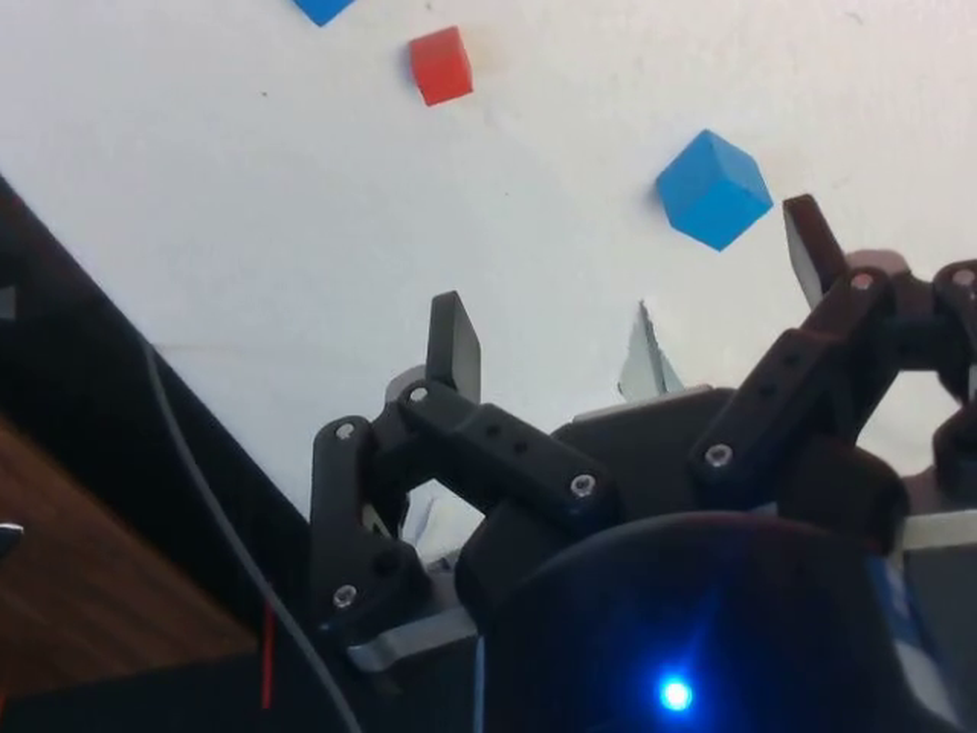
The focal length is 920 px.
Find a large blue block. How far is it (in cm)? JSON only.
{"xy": [713, 191], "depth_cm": 59.8}
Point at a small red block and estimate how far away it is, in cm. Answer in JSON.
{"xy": [438, 60], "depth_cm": 53.0}
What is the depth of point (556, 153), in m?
0.623
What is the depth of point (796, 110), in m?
0.617
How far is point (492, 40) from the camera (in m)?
0.554
